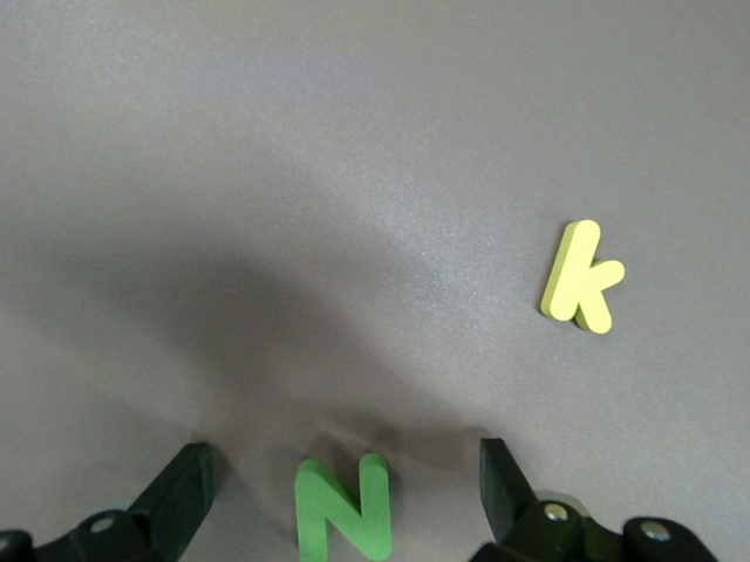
1. How big is the sideways gap from the hand to the green letter at (326,502), and which way? Roughly is fine.
left 5 millimetres
2. how far is the green letter at (326,502) off the gripper line vertically in the hand cam
Roughly is fine.
down 6 millimetres
